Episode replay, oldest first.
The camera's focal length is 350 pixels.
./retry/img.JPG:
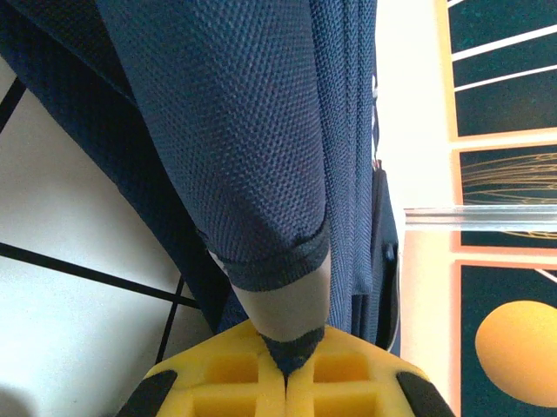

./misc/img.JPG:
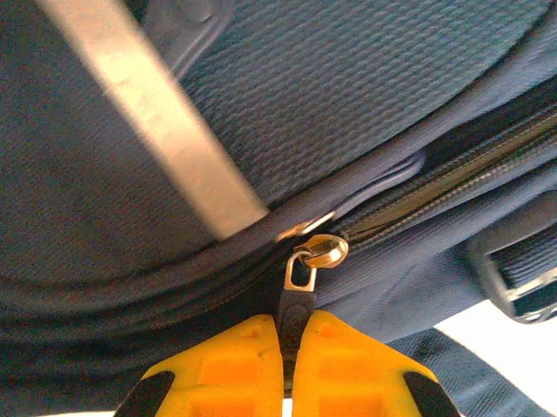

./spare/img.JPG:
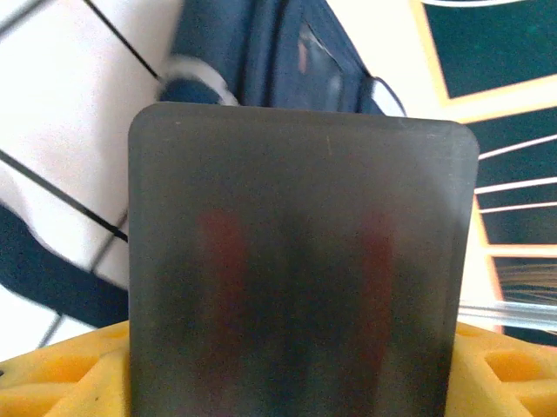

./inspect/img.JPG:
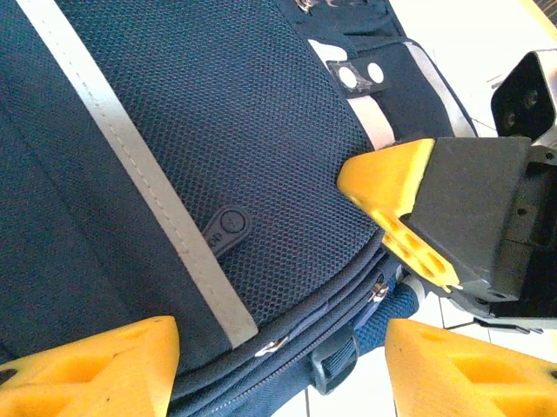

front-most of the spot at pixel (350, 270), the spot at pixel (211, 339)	spot at pixel (211, 339)
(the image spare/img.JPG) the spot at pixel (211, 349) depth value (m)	0.063
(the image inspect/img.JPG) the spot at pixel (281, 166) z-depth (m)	0.137
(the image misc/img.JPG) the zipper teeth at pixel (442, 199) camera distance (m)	0.087
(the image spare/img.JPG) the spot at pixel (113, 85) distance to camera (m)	0.205
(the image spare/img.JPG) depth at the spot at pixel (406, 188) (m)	0.061
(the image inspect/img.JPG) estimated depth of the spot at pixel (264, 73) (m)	0.146
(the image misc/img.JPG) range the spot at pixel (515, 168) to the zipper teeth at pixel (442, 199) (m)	0.020
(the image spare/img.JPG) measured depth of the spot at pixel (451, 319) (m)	0.064
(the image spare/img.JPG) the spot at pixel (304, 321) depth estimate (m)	0.063
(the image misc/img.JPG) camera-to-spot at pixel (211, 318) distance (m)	0.100
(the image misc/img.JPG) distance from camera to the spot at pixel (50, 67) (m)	0.078
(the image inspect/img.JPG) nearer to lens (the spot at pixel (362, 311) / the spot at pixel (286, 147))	spot at pixel (286, 147)
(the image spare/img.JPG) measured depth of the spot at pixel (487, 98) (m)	0.417
